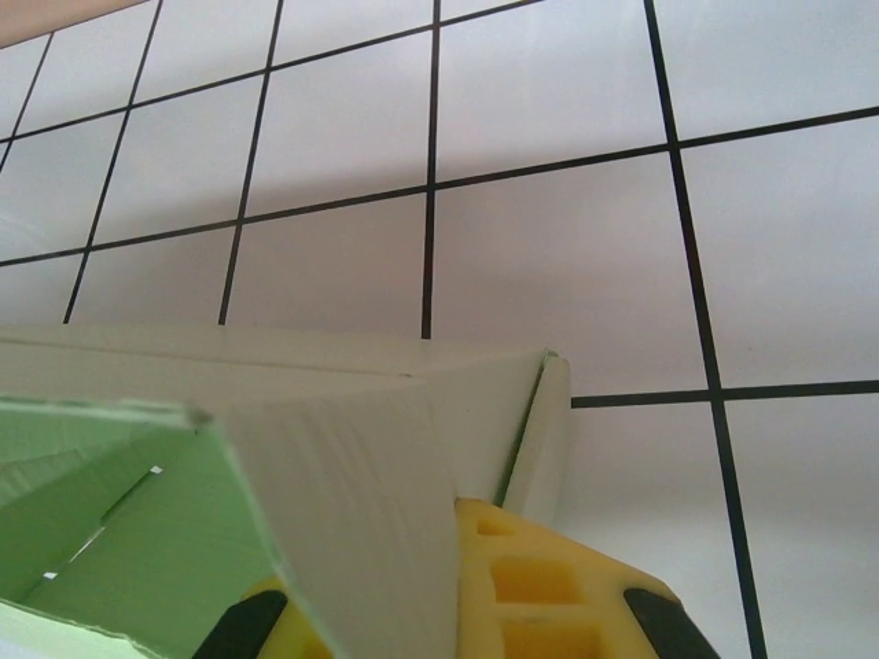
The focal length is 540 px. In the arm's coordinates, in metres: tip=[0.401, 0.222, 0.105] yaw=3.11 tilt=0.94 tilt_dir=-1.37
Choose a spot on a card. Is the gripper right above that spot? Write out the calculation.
Card: pixel (330, 453)
Going straight down, the gripper lands at: (451, 535)
Error right in the image ≈ 0.000 m
Error up in the image ≈ 0.004 m
Image right, in the arm's axes = (cos(yaw), sin(yaw)) = (cos(3.11), sin(3.11)) = (-1.000, 0.032)
Image up, in the arm's axes = (-sin(yaw), cos(yaw)) = (-0.032, -1.000)
Move = error right × image right + error up × image up = 0.000 × (-1.000, 0.032) + 0.004 × (-0.032, -1.000) = (0.000, -0.004) m
New position = tip + move = (0.401, 0.222) + (0.000, -0.004) = (0.401, 0.218) m
Distance to move = √(0.000² + (-0.004)²) = 0.004 m
Lined up (within 0.02 m)? 0.004 < 0.02, so yes
